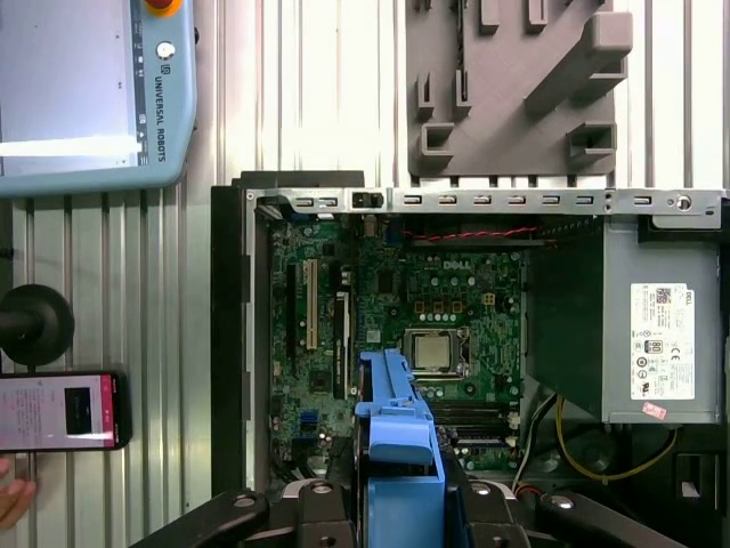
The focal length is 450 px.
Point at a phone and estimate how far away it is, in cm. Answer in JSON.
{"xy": [56, 412], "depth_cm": 44.7}
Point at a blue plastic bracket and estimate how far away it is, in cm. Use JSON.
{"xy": [395, 430], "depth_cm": 12.8}
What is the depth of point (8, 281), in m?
0.46
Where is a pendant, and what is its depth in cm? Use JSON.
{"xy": [92, 93], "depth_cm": 43.0}
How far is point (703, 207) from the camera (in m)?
0.29
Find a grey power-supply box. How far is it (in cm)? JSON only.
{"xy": [662, 330], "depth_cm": 29.8}
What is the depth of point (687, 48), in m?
0.45
